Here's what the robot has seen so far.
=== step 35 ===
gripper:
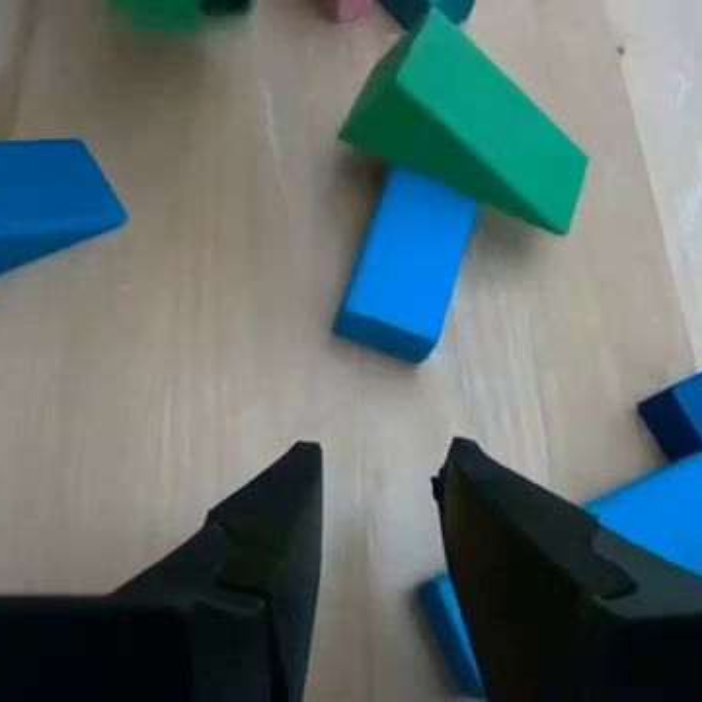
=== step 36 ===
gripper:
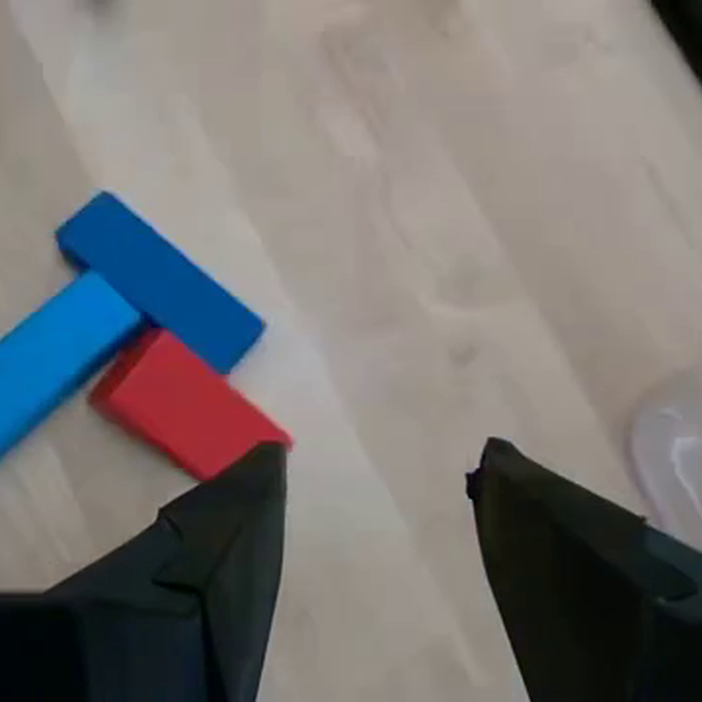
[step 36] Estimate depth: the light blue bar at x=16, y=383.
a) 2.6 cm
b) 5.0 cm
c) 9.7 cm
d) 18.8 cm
d
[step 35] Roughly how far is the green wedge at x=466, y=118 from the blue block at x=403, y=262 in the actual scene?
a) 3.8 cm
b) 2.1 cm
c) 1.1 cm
a
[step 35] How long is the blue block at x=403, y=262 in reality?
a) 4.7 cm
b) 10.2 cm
a
